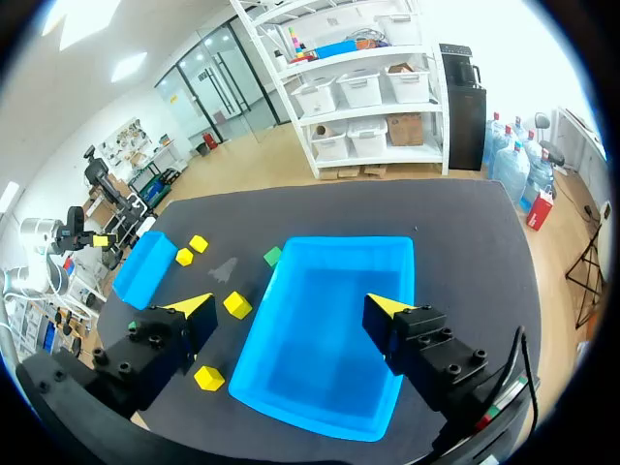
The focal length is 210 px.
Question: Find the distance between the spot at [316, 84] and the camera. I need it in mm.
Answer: 1271

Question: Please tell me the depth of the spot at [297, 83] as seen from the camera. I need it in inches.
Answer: 59.2

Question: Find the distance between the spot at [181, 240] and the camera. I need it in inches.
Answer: 22.3

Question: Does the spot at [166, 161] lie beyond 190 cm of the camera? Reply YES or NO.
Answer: YES

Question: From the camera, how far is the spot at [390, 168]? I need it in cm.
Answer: 148.1

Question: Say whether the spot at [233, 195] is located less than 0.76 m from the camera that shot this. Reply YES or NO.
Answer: YES

